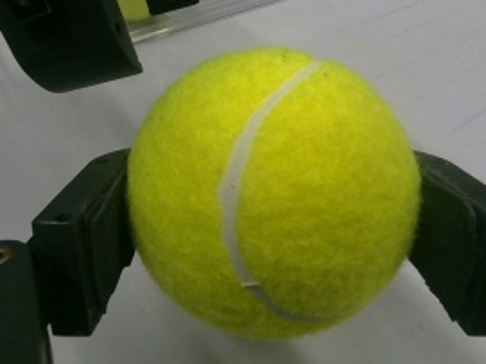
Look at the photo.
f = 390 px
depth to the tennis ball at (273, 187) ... 5 cm.
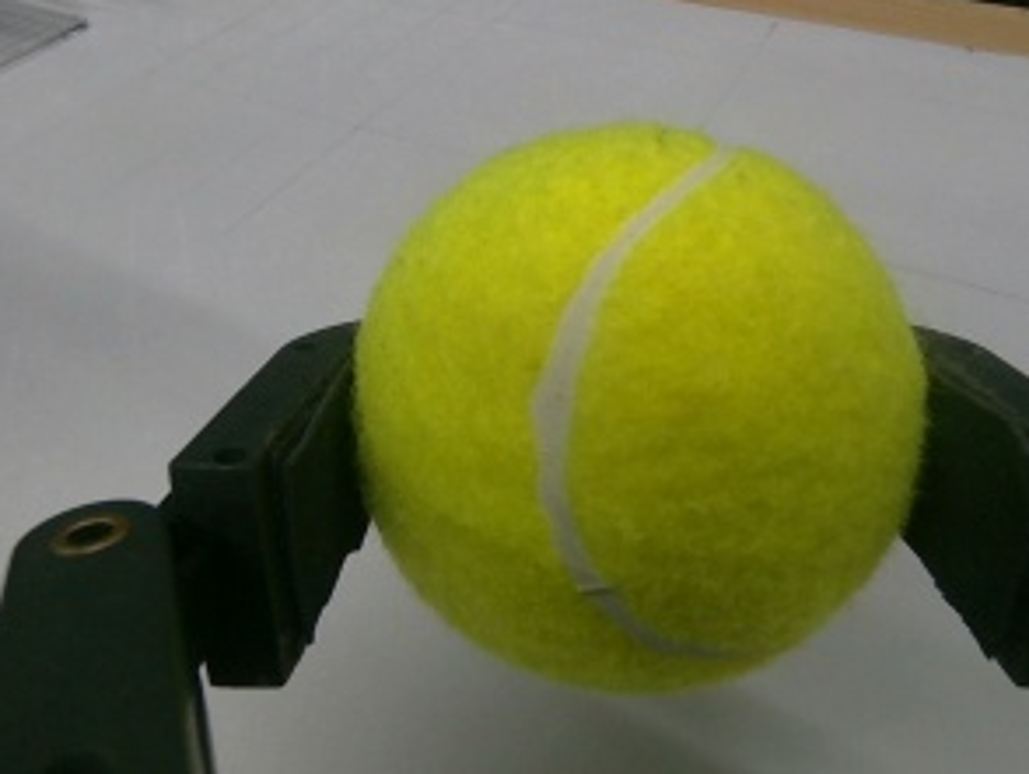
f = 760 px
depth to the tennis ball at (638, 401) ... 5 cm.
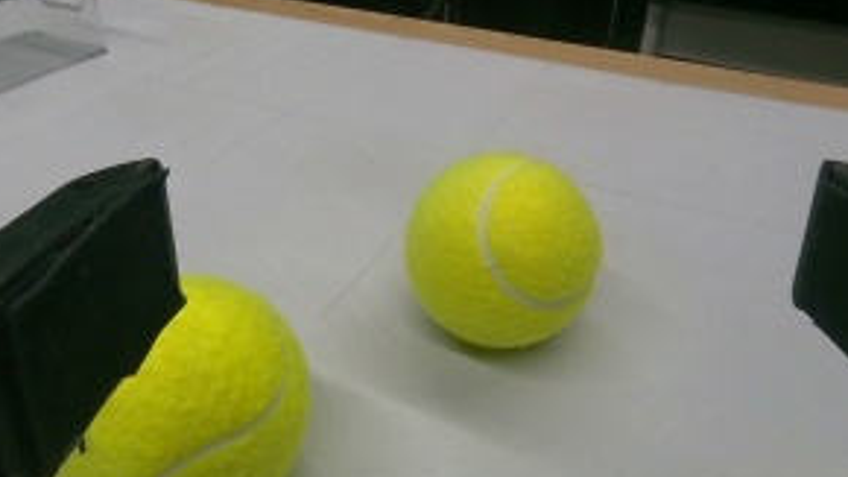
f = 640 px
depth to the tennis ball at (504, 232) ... 19 cm.
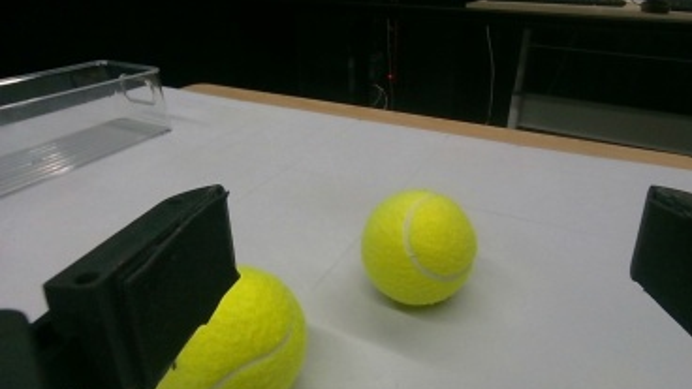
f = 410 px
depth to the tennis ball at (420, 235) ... 21 cm.
